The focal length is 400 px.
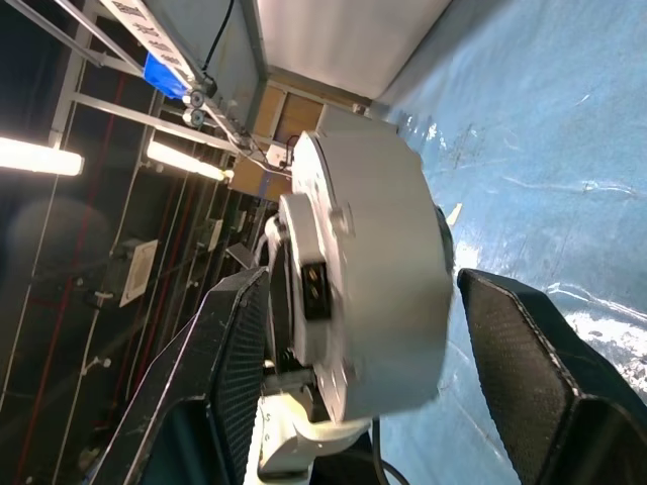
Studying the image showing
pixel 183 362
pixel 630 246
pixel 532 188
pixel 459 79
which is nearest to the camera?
pixel 183 362

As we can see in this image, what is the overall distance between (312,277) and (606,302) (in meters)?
0.178

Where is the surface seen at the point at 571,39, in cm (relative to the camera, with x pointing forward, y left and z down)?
(30.6, -19.2, -15.9)

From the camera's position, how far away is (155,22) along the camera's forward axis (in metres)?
0.436

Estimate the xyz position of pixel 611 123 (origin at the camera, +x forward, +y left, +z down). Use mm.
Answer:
(237, -172, -73)

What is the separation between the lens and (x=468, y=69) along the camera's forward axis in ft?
1.695

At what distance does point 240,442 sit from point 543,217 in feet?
0.866

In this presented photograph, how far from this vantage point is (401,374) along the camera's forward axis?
9.3 cm

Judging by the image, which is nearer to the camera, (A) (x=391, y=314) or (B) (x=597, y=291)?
(A) (x=391, y=314)

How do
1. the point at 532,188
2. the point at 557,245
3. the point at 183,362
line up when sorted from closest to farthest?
the point at 183,362 < the point at 557,245 < the point at 532,188

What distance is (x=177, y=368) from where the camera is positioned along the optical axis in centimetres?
6.5

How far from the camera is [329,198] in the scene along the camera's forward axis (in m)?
0.092

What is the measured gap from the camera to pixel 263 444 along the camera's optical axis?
0.842 feet

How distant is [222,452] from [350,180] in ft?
0.203

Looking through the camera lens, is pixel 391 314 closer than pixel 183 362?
No

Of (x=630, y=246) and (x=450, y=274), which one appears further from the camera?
(x=630, y=246)

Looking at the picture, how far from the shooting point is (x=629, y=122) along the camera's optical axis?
224mm

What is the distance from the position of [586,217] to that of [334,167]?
201 millimetres

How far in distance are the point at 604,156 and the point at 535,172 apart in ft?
0.209

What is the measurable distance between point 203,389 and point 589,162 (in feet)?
0.881

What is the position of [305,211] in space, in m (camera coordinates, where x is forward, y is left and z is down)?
(0.109, 0.004, -0.009)

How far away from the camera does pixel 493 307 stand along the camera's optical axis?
8.3cm

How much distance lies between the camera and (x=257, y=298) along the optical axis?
8.2 cm
